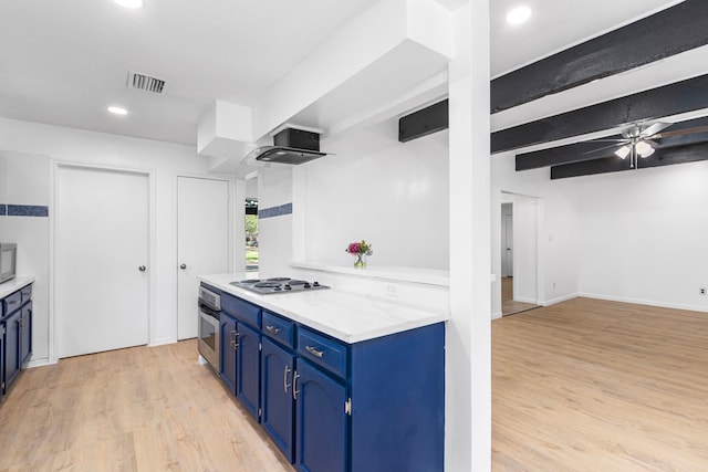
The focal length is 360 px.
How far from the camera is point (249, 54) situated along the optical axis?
7.66 ft

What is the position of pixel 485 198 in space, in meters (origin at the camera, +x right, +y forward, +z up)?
(0.65, 1.77, 0.19)

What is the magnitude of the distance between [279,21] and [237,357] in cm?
220

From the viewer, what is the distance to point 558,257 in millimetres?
6816

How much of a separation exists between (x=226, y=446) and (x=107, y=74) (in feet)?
8.84

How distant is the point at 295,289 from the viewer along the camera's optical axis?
2.59 m

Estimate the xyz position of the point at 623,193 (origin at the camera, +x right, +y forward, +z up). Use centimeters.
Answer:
(517, 683, 81)

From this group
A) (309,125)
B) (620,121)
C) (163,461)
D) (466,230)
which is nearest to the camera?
(466,230)

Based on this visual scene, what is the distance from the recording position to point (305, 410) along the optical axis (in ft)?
5.72

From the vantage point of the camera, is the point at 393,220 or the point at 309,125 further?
the point at 393,220

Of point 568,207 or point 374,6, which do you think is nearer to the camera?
point 374,6

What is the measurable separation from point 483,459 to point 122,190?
14.4 ft

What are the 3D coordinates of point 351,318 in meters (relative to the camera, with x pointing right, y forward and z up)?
(-0.01, 1.71, -0.40)

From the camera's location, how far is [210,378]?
3240mm

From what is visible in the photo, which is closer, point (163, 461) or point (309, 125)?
point (163, 461)

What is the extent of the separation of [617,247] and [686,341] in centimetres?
295

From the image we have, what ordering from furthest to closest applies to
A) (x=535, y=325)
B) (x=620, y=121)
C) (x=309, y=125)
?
(x=535, y=325), (x=620, y=121), (x=309, y=125)

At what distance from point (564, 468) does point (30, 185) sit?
4992mm

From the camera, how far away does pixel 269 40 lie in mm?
2166

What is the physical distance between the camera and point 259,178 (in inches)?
161

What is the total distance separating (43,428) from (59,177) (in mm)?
2545

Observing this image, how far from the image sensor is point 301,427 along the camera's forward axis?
1.78m

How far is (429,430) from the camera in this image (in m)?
1.72
